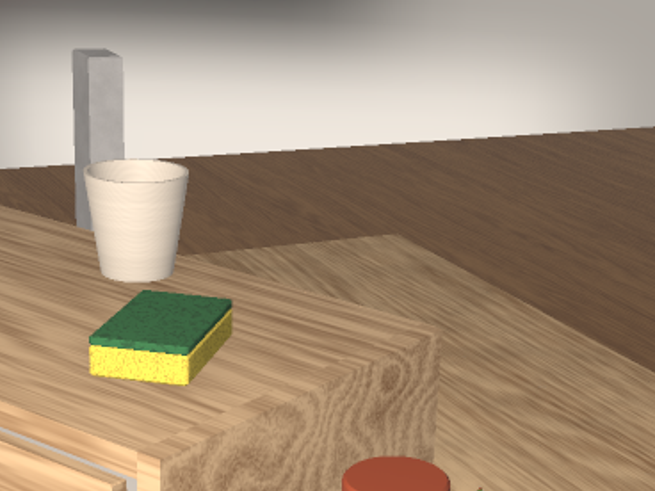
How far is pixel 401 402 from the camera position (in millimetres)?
1021

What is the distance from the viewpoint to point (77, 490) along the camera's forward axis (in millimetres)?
851

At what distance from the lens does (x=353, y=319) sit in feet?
3.487

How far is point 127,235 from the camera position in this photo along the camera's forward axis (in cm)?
111.1

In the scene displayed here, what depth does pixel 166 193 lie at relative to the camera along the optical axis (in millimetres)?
1107
